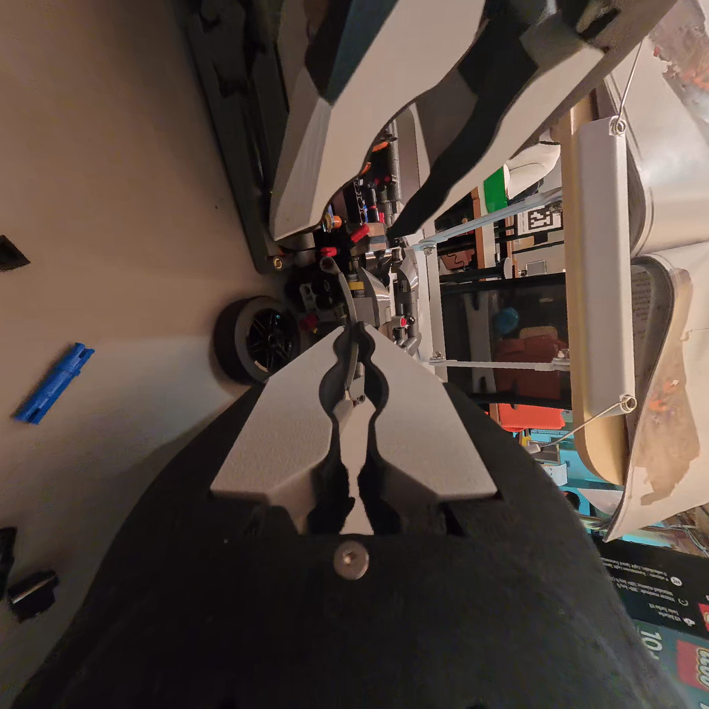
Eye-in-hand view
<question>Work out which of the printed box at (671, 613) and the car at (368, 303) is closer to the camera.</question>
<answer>The car.</answer>
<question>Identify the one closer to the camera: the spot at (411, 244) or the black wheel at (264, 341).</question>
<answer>The black wheel at (264, 341).</answer>
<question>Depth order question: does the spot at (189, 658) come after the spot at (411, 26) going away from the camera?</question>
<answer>No.</answer>
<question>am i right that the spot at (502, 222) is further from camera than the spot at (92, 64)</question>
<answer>Yes.</answer>
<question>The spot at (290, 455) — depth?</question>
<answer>Roughly 2.8 in.</answer>
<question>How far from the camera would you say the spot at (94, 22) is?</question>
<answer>Roughly 3.9 in.</answer>
